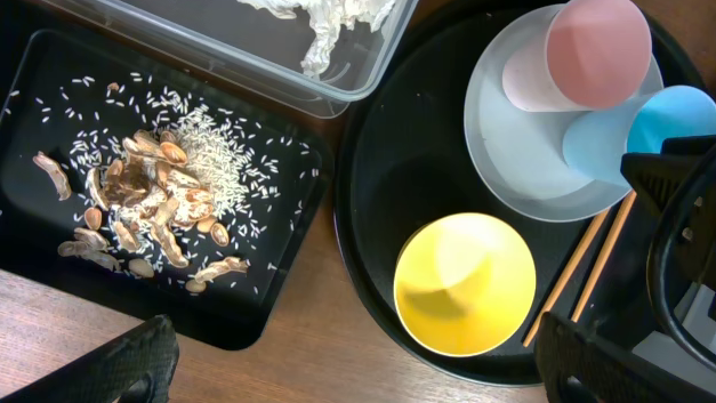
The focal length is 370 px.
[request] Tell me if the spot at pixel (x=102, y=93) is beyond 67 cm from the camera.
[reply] no
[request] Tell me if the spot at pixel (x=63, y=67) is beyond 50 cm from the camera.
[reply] no
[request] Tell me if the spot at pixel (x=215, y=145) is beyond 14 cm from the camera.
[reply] yes
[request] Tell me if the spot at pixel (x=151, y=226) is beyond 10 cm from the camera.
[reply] yes
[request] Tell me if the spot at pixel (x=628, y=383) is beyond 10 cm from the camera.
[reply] no
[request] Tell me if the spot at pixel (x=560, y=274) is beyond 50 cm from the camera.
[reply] no
